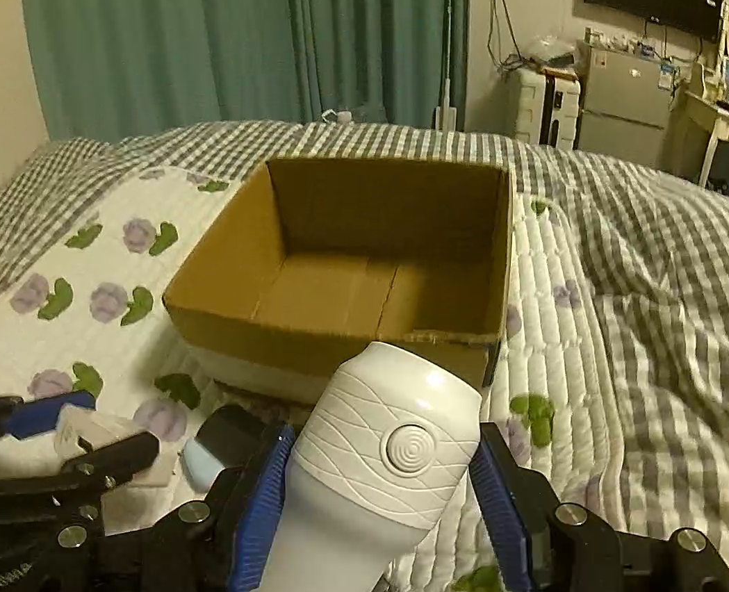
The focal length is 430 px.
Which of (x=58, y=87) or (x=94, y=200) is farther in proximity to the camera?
(x=58, y=87)

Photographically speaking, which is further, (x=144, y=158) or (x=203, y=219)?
(x=144, y=158)

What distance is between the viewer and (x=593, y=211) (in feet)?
1.40

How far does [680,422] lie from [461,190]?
0.836 ft

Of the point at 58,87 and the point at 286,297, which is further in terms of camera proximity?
the point at 58,87

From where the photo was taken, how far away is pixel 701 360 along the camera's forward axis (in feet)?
0.74

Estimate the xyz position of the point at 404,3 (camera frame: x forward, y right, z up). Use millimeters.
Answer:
(1846, 187, 1527)

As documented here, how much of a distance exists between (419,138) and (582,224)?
0.992 ft

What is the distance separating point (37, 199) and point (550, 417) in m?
0.67

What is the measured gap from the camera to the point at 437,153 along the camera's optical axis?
578 mm

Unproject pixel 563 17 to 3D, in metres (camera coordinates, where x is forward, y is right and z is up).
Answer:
(1.601, 0.946, 1.386)

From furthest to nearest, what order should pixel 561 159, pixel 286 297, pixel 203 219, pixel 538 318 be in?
pixel 561 159
pixel 203 219
pixel 286 297
pixel 538 318

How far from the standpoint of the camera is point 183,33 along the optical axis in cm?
124.7

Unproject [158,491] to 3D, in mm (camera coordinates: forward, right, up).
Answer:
(259, -150, -138)

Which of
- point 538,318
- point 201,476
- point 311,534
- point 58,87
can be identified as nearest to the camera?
point 311,534

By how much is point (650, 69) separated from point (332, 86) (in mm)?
1663

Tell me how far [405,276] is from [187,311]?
21.8 centimetres

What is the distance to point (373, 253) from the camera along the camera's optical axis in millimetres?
434

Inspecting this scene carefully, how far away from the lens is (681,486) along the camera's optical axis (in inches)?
6.54

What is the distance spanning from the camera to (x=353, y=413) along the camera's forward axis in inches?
3.91

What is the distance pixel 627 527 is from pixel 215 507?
19.1 cm

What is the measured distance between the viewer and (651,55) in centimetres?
134.4

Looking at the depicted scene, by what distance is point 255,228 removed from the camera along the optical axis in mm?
382
